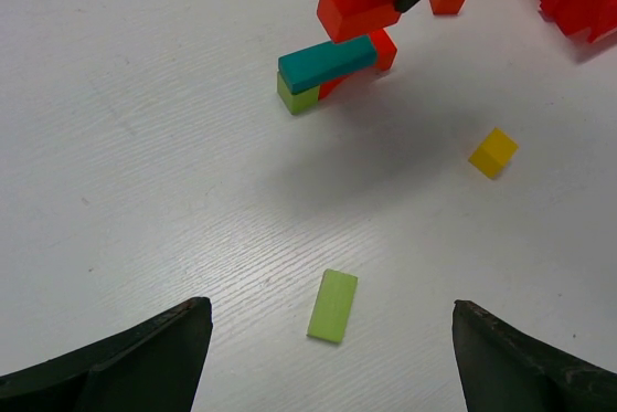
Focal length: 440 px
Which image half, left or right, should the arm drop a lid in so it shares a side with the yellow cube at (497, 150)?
Right

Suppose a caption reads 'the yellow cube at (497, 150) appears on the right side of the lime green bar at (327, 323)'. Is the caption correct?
Yes

